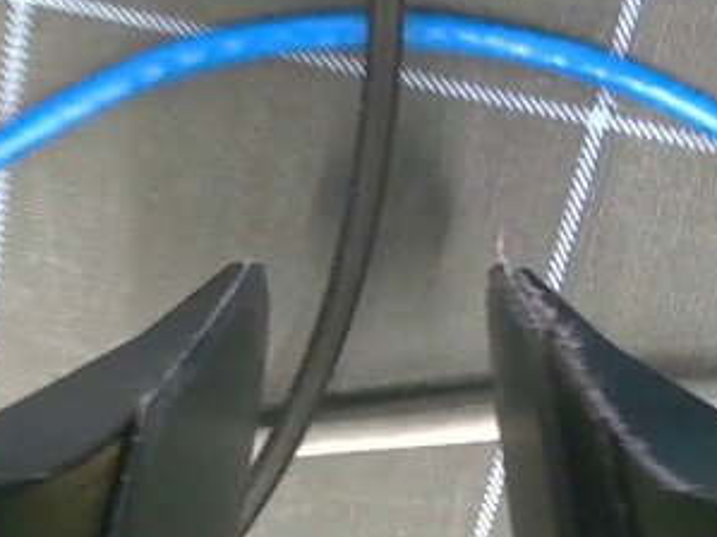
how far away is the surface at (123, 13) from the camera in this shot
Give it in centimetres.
16.2 centimetres
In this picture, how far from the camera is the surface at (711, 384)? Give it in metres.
0.187 metres
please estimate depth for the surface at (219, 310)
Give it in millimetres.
116 millimetres
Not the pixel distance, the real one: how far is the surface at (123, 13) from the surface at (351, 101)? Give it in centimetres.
4.3 centimetres
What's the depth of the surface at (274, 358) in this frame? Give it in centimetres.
18.5 centimetres
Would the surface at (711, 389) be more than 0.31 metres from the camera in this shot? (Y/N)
N
